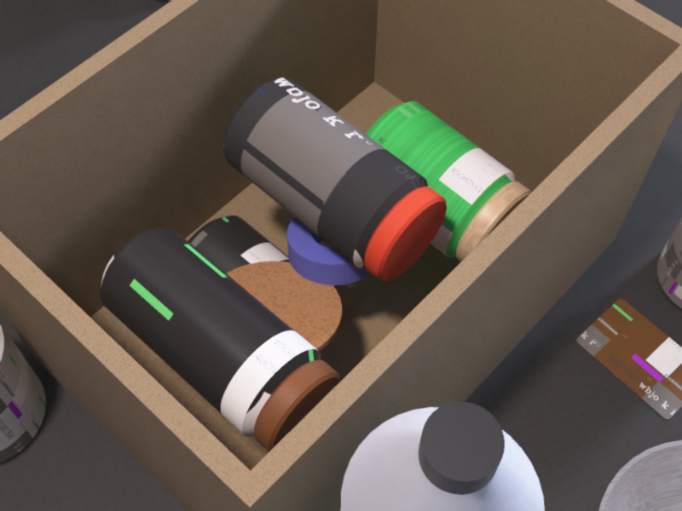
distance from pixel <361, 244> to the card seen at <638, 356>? 25.3 cm
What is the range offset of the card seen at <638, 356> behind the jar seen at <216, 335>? 17.3 cm
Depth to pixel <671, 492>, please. 63.3 cm
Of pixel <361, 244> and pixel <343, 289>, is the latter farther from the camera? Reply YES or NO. YES
